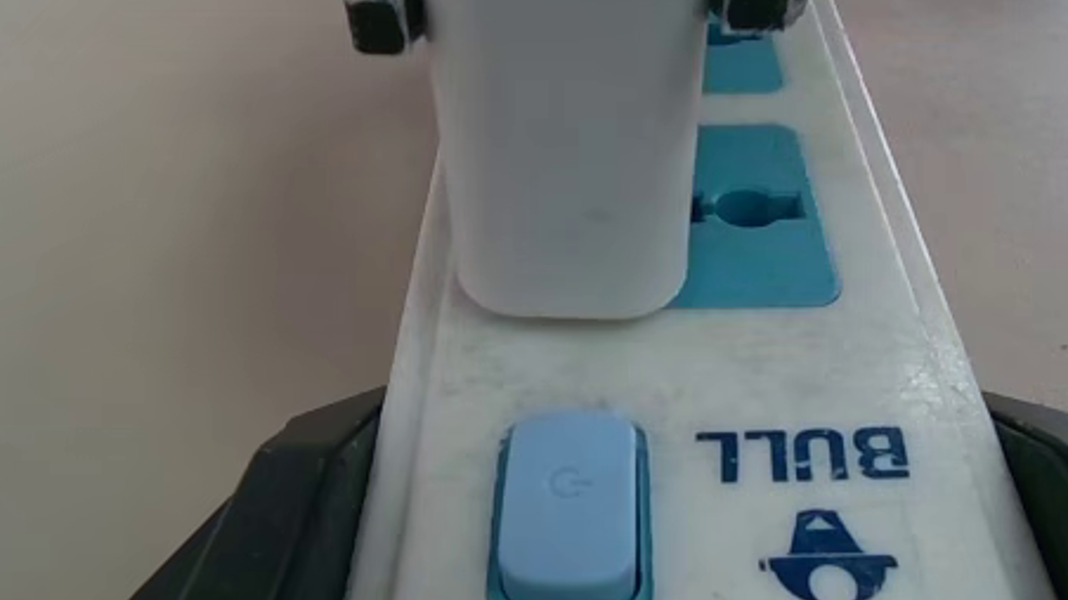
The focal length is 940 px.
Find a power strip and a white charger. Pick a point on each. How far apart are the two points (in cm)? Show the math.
Power strip: at (710, 584), depth ≈ 7.4 cm
White charger: at (561, 41), depth ≈ 7.4 cm
Offset across the image ≈ 4.5 cm
Depth offset = 7.4 - 7.4 = 0.0 cm
Straight-line distance = √(offset across the image² + depth offset²) = √(4.5² + 0.0²) = 4.5 cm
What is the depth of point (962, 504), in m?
0.078
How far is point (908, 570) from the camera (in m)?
0.074
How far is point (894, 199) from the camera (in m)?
0.110
